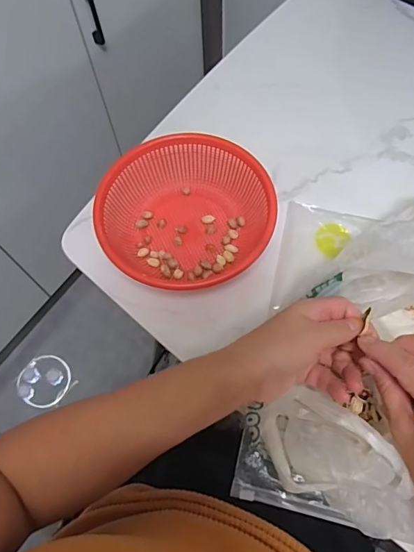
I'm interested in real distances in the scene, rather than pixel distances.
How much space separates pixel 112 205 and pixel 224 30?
2.981ft

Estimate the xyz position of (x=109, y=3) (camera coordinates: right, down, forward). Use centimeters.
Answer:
(-19.1, -53.4, 80.9)

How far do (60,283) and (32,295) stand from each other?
8.0 centimetres

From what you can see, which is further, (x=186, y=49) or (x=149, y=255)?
(x=186, y=49)

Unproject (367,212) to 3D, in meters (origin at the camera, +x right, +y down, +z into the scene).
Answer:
(0.180, -0.072, 0.465)

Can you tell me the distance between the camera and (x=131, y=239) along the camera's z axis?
0.45 m

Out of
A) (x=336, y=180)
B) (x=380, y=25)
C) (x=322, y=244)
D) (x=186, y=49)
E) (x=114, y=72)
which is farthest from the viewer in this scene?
(x=186, y=49)

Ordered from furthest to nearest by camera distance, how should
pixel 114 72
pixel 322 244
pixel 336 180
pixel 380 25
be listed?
pixel 114 72, pixel 380 25, pixel 336 180, pixel 322 244

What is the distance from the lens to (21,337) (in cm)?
117.7

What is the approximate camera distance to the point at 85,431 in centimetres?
30.5

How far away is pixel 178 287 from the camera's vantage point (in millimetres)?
388

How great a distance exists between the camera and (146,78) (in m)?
1.02

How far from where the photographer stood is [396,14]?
61.0cm

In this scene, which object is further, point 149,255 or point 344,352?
point 149,255

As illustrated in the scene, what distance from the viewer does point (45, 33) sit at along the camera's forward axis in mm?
754

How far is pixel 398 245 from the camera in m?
0.35

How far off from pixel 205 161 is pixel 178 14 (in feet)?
2.36

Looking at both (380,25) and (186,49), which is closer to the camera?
(380,25)

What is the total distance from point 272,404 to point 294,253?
0.540 feet

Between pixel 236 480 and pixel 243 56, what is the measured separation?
1.764 ft

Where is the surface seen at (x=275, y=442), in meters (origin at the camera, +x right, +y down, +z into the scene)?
(0.054, 0.131, 0.331)

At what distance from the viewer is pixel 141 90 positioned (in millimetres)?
1030
